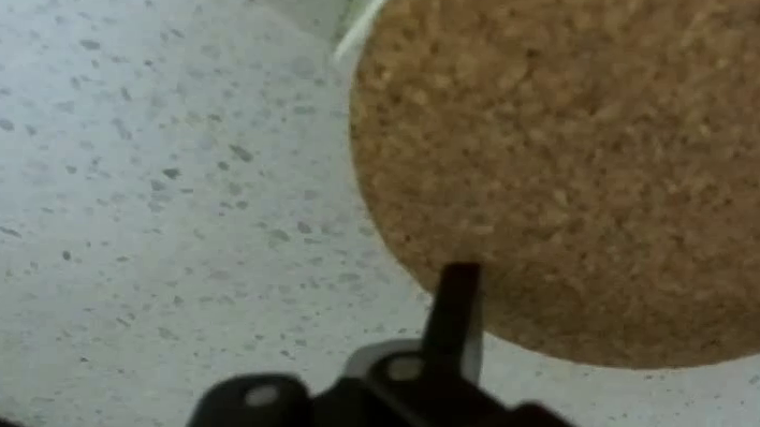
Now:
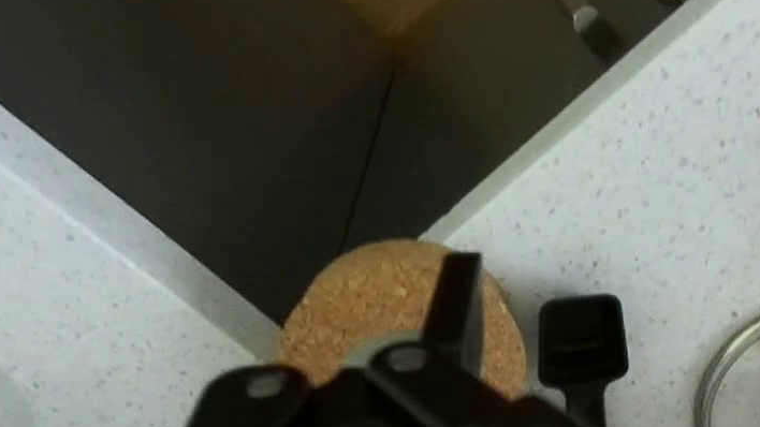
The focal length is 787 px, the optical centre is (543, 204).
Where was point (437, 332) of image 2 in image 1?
on the gripper
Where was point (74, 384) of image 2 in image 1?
out of view
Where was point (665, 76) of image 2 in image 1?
out of view
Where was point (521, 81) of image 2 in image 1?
out of view
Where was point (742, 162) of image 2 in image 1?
out of view
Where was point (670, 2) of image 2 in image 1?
out of view
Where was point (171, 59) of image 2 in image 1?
out of view
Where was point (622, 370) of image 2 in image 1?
out of view
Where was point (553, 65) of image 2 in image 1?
out of view
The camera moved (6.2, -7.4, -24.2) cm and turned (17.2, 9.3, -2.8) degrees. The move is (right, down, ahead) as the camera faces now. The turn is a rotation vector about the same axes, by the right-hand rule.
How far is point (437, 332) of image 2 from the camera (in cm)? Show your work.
Match in image 1: it moves with the camera, so can't triangulate
Depth ~ 12.9 cm
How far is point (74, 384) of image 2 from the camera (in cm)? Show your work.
Match in image 1: out of view, so can't triangulate
Depth ~ 38.7 cm
